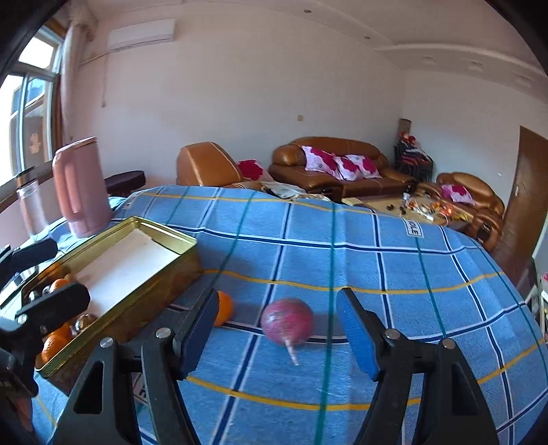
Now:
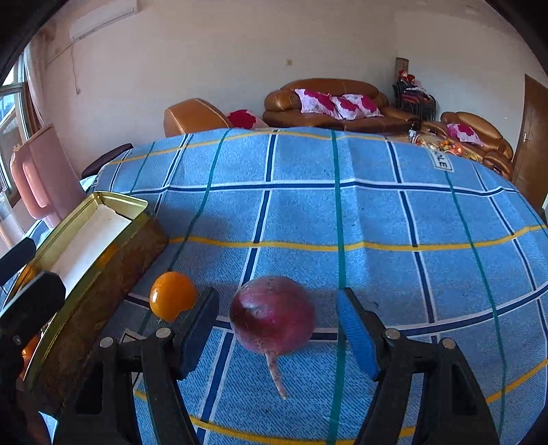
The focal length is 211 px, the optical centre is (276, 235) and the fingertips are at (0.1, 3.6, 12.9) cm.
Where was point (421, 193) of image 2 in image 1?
[394, 254]
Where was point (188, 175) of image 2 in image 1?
[221, 223]
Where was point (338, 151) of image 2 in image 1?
[335, 221]
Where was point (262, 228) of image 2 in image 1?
[278, 271]
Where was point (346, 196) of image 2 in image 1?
[338, 254]
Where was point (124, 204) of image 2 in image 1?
[167, 236]
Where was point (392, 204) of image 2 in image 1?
[370, 261]
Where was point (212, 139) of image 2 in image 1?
[241, 198]
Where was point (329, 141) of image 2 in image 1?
[330, 212]
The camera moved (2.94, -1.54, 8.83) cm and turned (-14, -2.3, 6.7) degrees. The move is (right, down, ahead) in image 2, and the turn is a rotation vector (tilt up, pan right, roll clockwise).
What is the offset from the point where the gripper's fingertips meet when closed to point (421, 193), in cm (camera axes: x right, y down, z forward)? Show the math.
In image 1: (394, 254)
Lens distortion: too large to triangulate
Depth: about 19.3 cm
Right of the camera: about 16.4 cm
Down from the camera: about -4.7 cm
From the fingertips = (right, down, depth) - fingertips = (16.4, -4.7, 19.3) - (0.1, 3.6, 12.9) = (16.3, -8.3, 6.4) cm
Is that point where the fingertips would close? no
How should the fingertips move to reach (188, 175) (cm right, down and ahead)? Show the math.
In image 1: (221, 223)
Lens distortion: too large to triangulate
Depth: about 26.1 cm
Right of the camera: about -12.0 cm
Down from the camera: about -8.3 cm
From the fingertips = (right, down, depth) - fingertips = (-12.0, -8.3, 26.1) - (0.1, 3.6, 12.9) = (-12.1, -11.9, 13.2) cm
Is that point where the fingertips would close? no
